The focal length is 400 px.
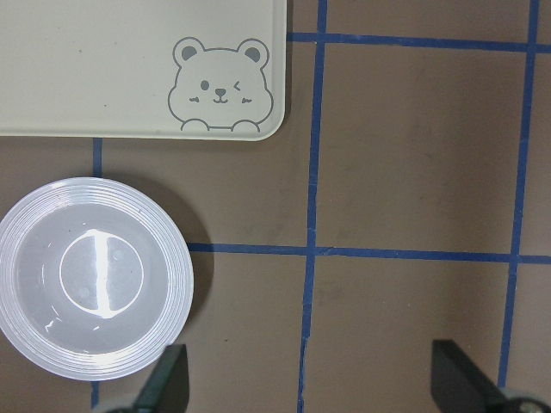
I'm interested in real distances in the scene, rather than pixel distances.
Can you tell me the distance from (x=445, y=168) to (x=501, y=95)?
10.3cm

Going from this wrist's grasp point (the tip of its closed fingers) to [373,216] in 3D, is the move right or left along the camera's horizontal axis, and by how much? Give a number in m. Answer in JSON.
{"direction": "right", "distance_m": 0.099}

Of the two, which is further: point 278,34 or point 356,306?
point 356,306

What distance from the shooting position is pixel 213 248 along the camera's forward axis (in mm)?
463

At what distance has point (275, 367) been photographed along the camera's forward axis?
1.564ft

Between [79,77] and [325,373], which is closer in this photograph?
[79,77]

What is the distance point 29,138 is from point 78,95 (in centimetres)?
7.4

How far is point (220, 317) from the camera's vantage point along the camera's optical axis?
1.543 feet

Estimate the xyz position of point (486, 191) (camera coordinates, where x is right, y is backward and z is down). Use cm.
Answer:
(24.1, -46.1, -1.7)

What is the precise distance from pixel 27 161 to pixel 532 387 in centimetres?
65.2

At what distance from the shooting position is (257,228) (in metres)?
0.462

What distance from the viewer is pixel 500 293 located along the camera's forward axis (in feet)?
1.549

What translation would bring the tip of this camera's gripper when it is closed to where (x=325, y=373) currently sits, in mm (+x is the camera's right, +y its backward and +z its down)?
(46, -318, 142)

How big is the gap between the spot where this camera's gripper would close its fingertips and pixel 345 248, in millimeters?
312

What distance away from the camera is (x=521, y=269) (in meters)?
0.470

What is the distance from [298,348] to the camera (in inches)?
18.70

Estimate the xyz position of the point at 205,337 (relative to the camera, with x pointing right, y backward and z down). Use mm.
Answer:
(-85, -472, 155)

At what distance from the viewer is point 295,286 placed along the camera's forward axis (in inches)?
18.44

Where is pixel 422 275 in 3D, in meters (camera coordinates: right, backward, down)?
(0.170, -0.469, 0.081)

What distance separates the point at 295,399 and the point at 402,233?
9.29 inches

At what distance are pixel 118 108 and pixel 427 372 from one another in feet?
1.549

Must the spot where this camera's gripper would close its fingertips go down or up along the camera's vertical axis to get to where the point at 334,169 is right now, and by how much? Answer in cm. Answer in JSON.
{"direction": "up", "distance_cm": 10.0}

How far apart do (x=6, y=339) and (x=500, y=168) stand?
60.9 centimetres

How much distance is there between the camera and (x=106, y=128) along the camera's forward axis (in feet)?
1.464
